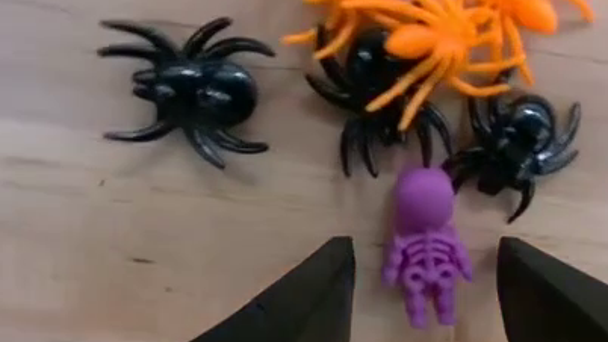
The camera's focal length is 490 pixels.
Q: Can you tell if the spot at [601, 274] is more than 22 cm away from the camera? Yes or no?
A: no
Q: At what distance from the camera does the spot at [180, 211] appear?
A: The spot at [180, 211] lies at roughly 10.5 cm from the camera.
Q: Work out how far the purple skeleton seen at [424, 258] is from the camera's viewpoint.
A: The z-distance from the camera to the purple skeleton seen at [424, 258] is 9.6 cm.
Q: Give me the range from the camera to the spot at [580, 15].
A: The depth at the spot at [580, 15] is 8.8 cm.
Q: Is the spot at [289, 250] at a shallower depth than the spot at [596, 289]? Yes or no?
A: no
Q: From this vantage point, how far off is the spot at [164, 318]?
A: In this image, the depth of the spot at [164, 318] is roughly 11.3 cm.
Q: Find the distance between the spot at [0, 96] and the camera.
A: The distance from the camera to the spot at [0, 96] is 10.2 cm.
